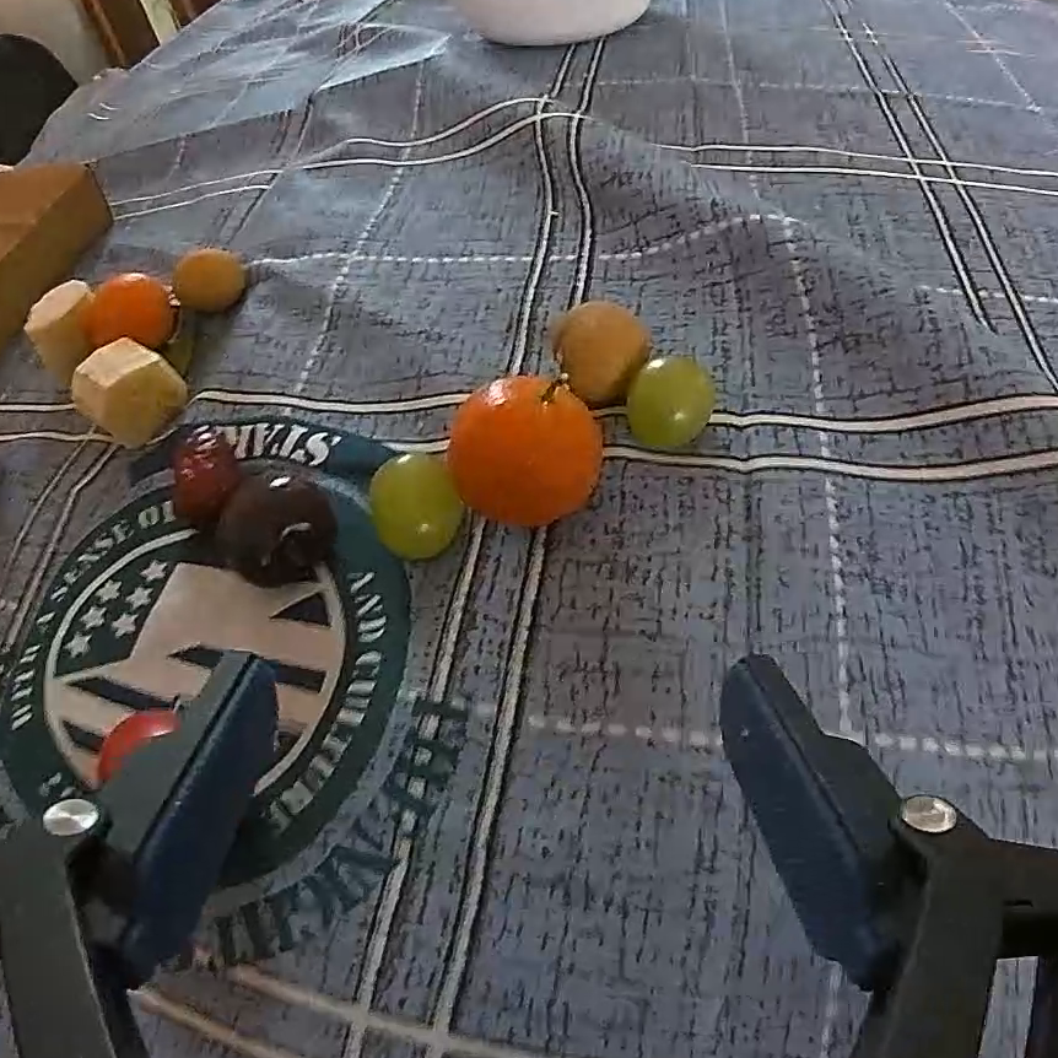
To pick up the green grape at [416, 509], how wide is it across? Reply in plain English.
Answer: The green grape at [416, 509] has a width of 0.021 m.
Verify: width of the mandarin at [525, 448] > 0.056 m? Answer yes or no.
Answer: No
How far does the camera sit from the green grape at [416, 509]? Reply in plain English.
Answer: The green grape at [416, 509] appears at a camera distance of 0.178 m.
